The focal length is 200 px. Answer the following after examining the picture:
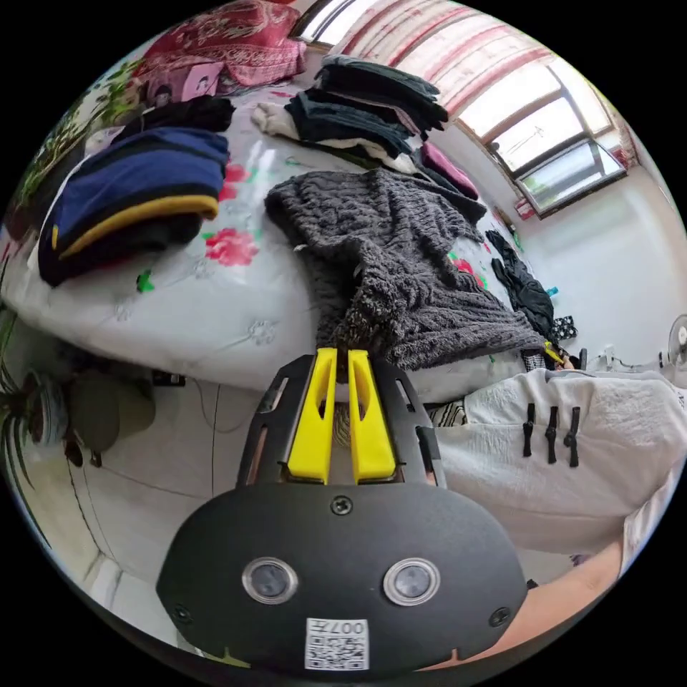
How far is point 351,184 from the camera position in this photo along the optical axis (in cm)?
36.6

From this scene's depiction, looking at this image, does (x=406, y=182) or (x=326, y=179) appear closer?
(x=326, y=179)

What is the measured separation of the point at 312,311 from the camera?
0.28m

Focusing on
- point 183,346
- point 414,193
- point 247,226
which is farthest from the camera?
point 414,193

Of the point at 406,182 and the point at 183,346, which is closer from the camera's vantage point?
the point at 183,346

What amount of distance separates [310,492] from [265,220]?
376 mm

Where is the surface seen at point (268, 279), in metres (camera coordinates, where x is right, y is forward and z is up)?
(-0.111, 0.266, 0.101)

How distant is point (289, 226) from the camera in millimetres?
304

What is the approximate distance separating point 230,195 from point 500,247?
150.7cm

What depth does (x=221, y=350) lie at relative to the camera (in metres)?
0.22

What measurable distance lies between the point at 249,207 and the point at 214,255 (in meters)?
0.12

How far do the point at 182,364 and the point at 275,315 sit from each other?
0.14 meters

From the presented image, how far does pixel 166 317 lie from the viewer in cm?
18.7

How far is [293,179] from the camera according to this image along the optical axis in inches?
12.02

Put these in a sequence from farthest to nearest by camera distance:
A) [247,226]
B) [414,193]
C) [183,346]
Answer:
[414,193] → [247,226] → [183,346]

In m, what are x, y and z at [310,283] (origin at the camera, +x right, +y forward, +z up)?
(-0.054, 0.294, 0.101)

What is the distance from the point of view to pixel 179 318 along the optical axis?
0.20m

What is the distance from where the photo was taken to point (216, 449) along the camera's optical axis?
31.08 inches

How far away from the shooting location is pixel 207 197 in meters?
0.17

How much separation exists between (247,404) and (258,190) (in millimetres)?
929

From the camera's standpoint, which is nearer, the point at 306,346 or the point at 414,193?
the point at 306,346

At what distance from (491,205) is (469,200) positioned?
1.80 meters

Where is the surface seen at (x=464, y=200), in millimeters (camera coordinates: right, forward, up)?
(535, 668, 676)
